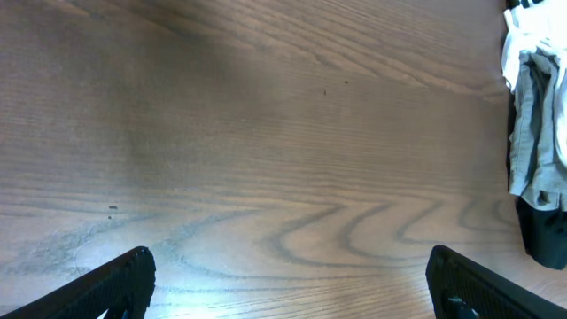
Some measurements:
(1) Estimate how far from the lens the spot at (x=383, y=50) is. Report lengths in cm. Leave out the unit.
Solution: 41.5
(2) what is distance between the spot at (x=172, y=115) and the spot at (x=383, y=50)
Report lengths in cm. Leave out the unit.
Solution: 30.7
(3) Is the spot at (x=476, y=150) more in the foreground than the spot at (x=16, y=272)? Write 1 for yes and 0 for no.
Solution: 0
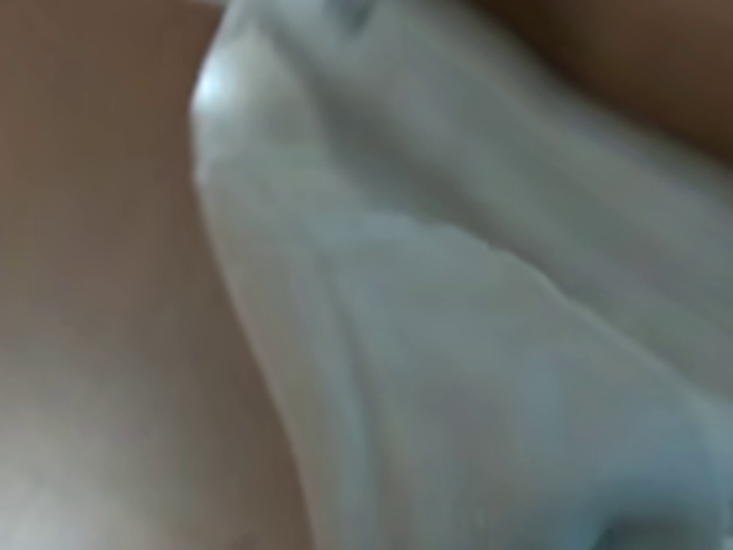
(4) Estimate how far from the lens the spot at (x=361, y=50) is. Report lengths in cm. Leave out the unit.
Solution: 31.4
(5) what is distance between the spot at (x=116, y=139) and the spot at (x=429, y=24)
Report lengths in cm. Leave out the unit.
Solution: 12.3
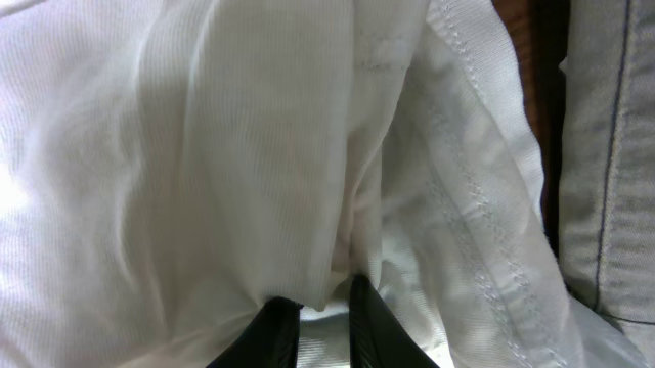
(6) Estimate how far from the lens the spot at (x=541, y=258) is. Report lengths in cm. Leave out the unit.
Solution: 8.8
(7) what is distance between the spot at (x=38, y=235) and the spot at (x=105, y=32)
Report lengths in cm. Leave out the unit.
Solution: 5.3
